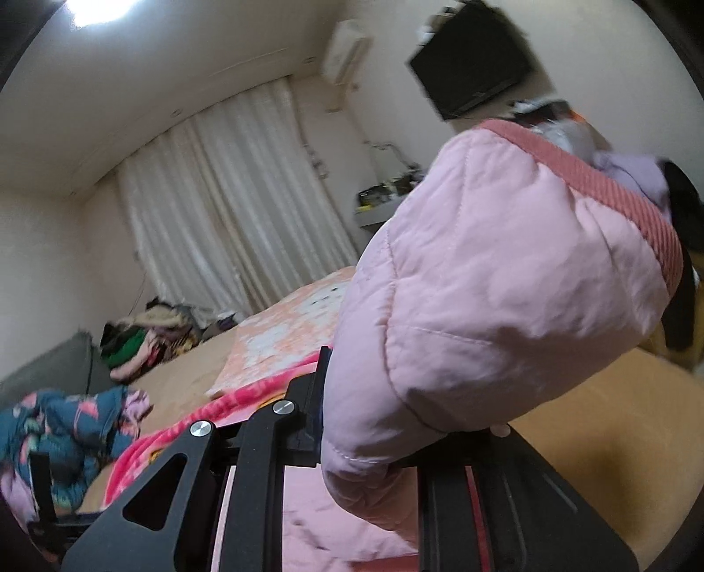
The 3D distance between the spot at pixel (367, 512) and the spot at pixel (154, 379) comes to 6.2 feet.
Between the spot at pixel (157, 292) and the spot at pixel (288, 277), the distance is 4.8 feet.
The 3D distance between the spot at pixel (294, 147) and the spot at pixel (223, 386) comes to 8.3 feet.
Seen from the camera, the spot at pixel (238, 196) lies at a depth of 8.1 feet.
In camera coordinates, the spot at pixel (288, 277) has a depth of 9.0 feet.
